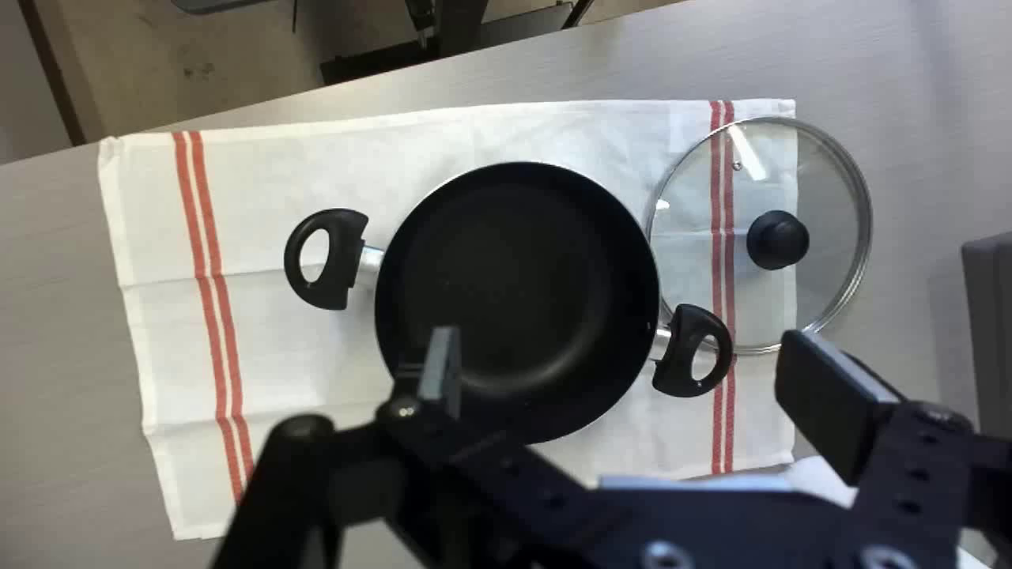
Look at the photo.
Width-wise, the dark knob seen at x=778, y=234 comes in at 58 mm.
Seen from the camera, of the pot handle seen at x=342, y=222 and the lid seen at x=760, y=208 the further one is the lid.
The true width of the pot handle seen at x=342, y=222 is 58 mm.
